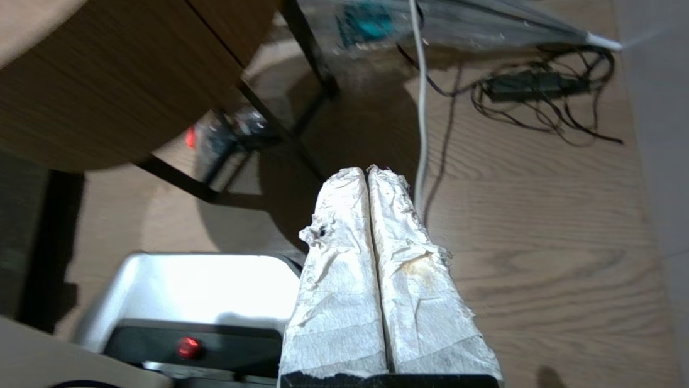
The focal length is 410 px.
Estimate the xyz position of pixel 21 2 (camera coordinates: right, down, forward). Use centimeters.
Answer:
(-21.2, -12.6, 25.8)

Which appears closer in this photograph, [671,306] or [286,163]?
[671,306]

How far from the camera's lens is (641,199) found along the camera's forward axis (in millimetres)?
665

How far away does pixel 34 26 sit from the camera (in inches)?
9.66

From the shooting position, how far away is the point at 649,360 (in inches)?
23.71

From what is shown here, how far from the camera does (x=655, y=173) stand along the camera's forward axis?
0.631 meters

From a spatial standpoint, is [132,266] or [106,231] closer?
[132,266]

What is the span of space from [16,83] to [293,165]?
60.8 cm

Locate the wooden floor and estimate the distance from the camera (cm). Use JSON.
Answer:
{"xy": [555, 242], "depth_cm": 68.7}

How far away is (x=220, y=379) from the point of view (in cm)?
49.6

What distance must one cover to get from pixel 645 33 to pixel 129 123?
0.753 metres

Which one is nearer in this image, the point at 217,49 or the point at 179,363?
the point at 217,49

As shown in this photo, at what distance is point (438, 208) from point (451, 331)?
698 mm

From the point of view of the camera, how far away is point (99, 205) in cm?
97.3

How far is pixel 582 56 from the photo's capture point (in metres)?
0.745

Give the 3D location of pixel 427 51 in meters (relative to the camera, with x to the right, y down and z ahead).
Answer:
(0.169, -0.291, 0.840)

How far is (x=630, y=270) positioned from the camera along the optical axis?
639mm

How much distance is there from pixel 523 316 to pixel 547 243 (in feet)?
0.425
